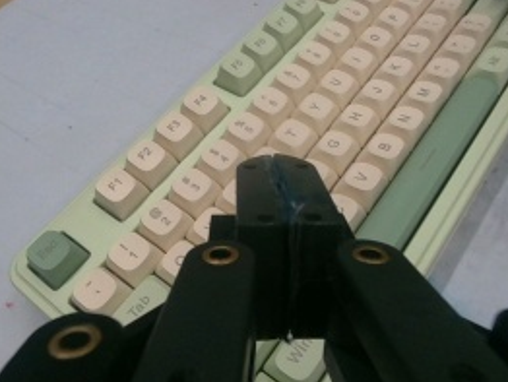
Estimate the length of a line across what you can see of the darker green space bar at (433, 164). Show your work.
Physical span ≈ 1.8 cm
Endpoints: (413, 150), (448, 174)
Apparent span = √((448 - 413)² + (174 - 150)²) = 42 px
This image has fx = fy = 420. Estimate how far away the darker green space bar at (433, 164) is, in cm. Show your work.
Depth = focal length · physical span / apparent span = 420 · 1.8 / 42 = 18.0 cm
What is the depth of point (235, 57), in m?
0.210
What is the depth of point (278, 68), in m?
0.216
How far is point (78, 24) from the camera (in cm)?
32.1
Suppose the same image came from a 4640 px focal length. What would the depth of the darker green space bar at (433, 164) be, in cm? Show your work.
Depth = focal length · physical span / apparent span = 4640 · 1.8 / 42 = 198.9 cm
